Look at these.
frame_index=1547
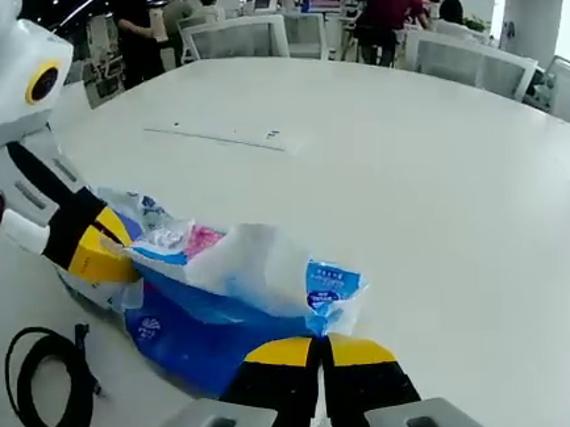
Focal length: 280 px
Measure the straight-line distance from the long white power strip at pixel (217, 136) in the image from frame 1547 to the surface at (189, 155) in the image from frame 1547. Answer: 0.061 m
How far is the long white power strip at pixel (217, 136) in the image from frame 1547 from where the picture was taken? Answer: 0.416 m
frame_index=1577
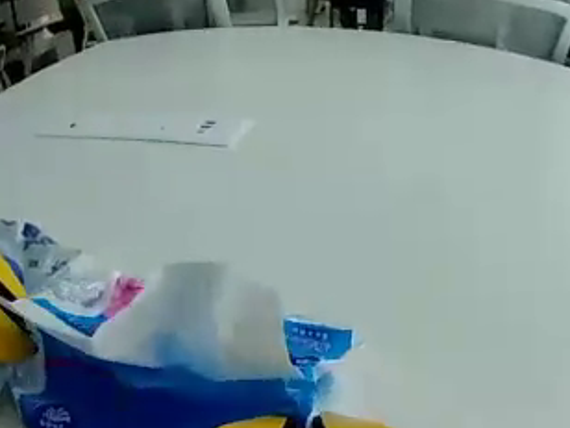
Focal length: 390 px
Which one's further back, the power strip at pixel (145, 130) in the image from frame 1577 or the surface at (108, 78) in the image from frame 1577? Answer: The surface at (108, 78) in the image from frame 1577
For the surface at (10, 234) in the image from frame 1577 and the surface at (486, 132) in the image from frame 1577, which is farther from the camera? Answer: The surface at (486, 132) in the image from frame 1577
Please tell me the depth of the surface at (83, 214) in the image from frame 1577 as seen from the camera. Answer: 0.287 m
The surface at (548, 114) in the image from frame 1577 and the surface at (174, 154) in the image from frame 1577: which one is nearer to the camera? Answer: The surface at (174, 154) in the image from frame 1577
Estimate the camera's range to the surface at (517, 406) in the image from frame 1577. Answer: 0.144 m
